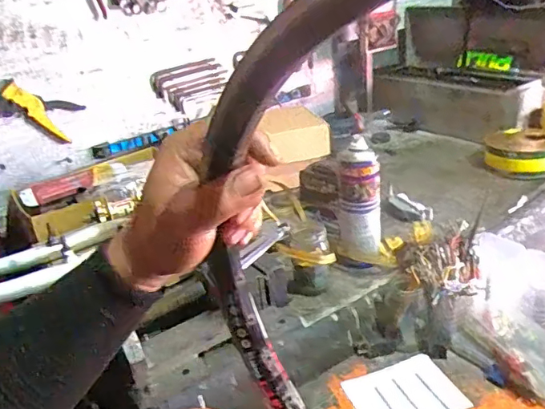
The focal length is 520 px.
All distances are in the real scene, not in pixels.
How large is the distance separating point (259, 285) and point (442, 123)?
0.95 meters

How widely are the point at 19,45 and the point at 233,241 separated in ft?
2.85

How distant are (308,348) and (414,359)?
15.8cm

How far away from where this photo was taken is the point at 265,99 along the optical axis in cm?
27.4

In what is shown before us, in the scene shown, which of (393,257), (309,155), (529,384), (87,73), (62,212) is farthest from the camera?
(309,155)

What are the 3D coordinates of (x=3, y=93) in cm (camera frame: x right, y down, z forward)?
(-54.0, -22.3, 102.1)

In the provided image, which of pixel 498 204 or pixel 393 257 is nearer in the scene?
pixel 393 257

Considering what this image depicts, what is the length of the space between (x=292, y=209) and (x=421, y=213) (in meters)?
0.26

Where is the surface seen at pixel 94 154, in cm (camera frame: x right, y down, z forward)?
(-40.4, -11.4, 116.3)

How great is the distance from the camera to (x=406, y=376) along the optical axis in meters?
0.75

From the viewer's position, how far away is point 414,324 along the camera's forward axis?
0.79 m

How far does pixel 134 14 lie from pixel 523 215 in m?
0.92

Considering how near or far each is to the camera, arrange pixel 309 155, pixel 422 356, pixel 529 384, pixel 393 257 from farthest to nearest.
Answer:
pixel 309 155 > pixel 393 257 > pixel 422 356 > pixel 529 384

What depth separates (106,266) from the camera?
1.263 ft

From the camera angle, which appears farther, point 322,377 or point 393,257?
point 393,257

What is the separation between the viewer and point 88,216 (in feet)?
3.08

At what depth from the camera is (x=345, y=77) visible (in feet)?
5.32

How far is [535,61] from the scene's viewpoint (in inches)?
55.94

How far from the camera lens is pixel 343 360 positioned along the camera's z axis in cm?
79.5

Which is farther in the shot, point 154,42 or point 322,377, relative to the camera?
point 154,42

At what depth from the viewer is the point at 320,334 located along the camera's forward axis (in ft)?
2.53

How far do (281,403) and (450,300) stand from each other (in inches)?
15.48

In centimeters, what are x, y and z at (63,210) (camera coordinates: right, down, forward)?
(-39.5, 1.1, 96.7)
